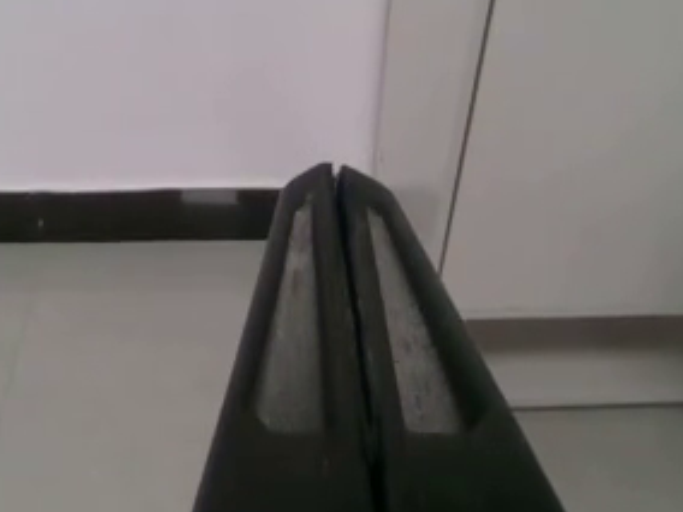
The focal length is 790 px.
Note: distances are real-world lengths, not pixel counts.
The estimated distance from pixel (597, 3) to pixel (578, 215) is 161 millimetres.
When pixel (474, 44) and pixel (626, 356) are compared by camera distance, the farther is pixel (626, 356).
A string stretched from pixel (474, 44) to pixel (143, 299) would measure 427 millimetres.
Pixel (143, 61) has a depth from the camera of 688 millimetres.
The direct distance between pixel (258, 186) and pixel (143, 61) works out to 171 millimetres.
Measured from the camera, the farther of pixel (258, 186) and pixel (597, 3) is pixel (258, 186).
In this image, the depth of pixel (578, 215) is roughly 572 millimetres.
In camera coordinates, pixel (143, 299) has a depth of 750 millimetres.
